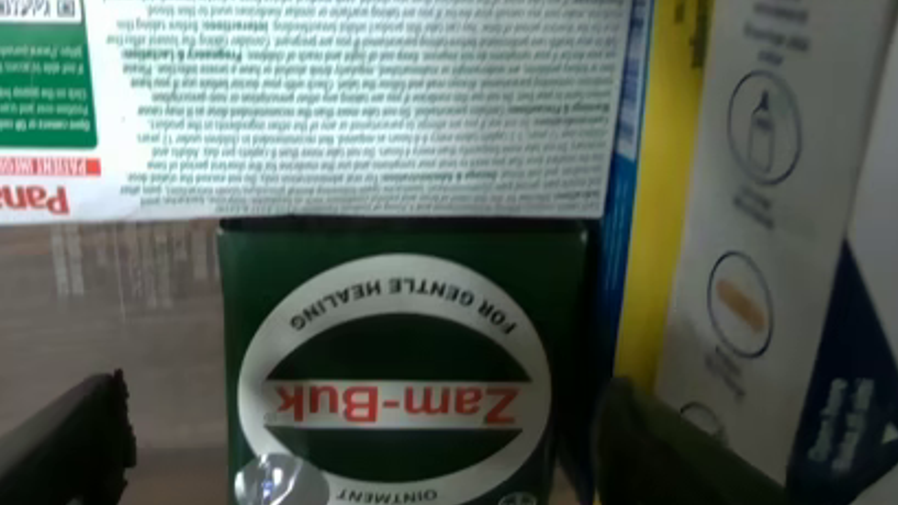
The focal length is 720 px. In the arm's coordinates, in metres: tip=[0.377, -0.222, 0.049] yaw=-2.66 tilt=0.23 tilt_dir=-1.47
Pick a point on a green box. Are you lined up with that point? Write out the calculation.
Green box: at (400, 321)
Spot straight below the gripper: (344, 313)
Error right in the picture ≈ 0.009 m
Error up in the picture ≈ -0.002 m
Picture right, in the arm's axes = (cos(yaw), sin(yaw)) = (cos(-2.66), sin(-2.66)) = (-0.886, -0.463)
Picture up, in the arm's axes = (-sin(yaw), cos(yaw)) = (0.463, -0.886)
Move = error right × picture right + error up × picture up = 0.009 × (-0.886, -0.463) + (-0.002) × (0.463, -0.886) = (-0.009, -0.002) m
Goal = tip + move = (0.377, -0.222) + (-0.009, -0.002) = (0.368, -0.224) m
Distance to move = √((-0.009)² + (-0.002)²) = 0.009 m
Lined up (within 0.02 m)? 0.009 < 0.02, so yes
